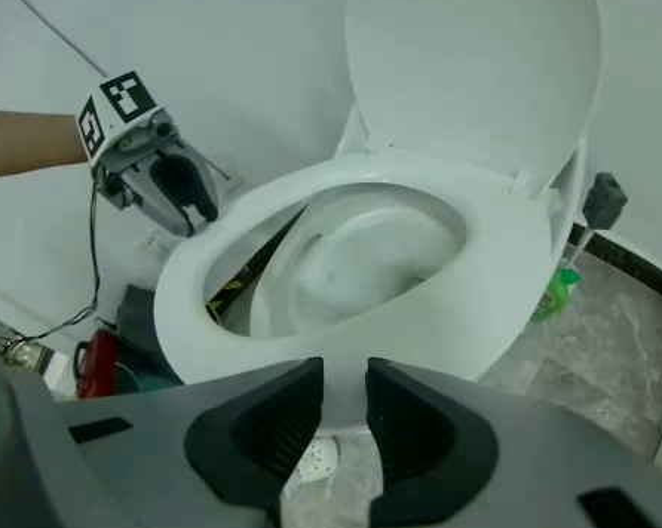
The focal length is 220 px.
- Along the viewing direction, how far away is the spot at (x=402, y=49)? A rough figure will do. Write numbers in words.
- nine inches
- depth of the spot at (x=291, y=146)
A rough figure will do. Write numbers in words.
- thirty-one inches
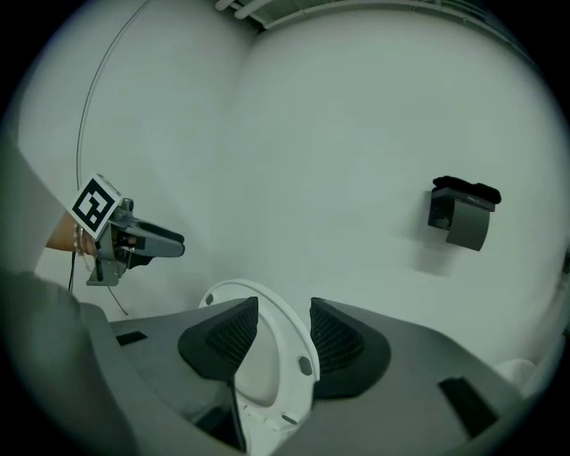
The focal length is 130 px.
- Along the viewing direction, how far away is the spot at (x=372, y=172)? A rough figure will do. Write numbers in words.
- fifteen inches
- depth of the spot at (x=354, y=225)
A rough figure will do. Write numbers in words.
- sixteen inches
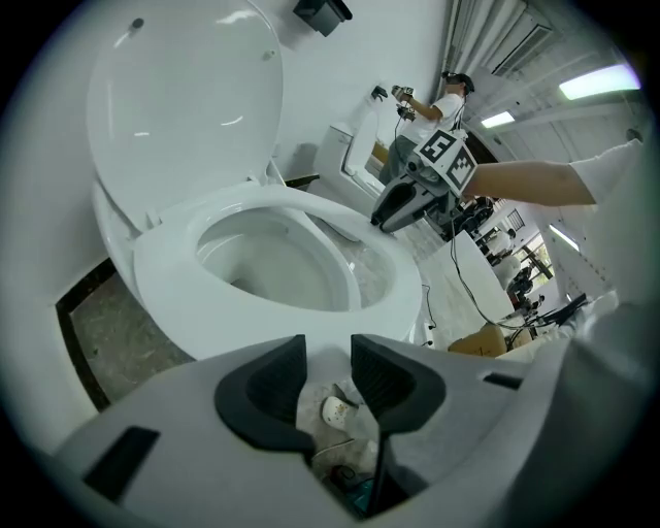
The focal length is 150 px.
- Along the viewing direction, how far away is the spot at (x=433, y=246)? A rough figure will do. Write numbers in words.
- one hundred six inches
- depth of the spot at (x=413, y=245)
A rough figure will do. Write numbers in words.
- eighty-two inches
